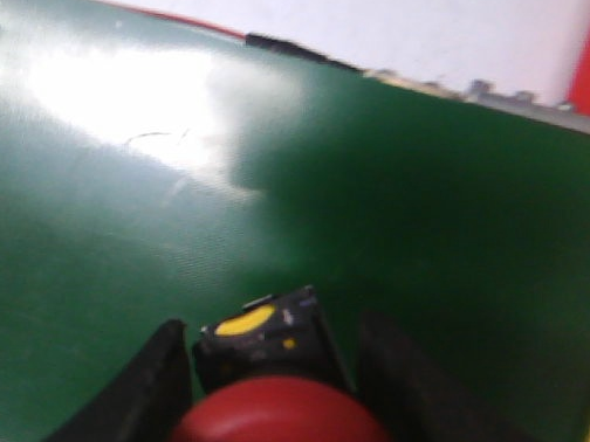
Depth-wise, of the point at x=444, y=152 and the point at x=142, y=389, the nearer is the point at x=142, y=389.
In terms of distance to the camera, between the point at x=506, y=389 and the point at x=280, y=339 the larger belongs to the point at x=506, y=389.
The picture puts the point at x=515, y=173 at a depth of 7.4 inches.
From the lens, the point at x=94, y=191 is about 7.4 inches away.
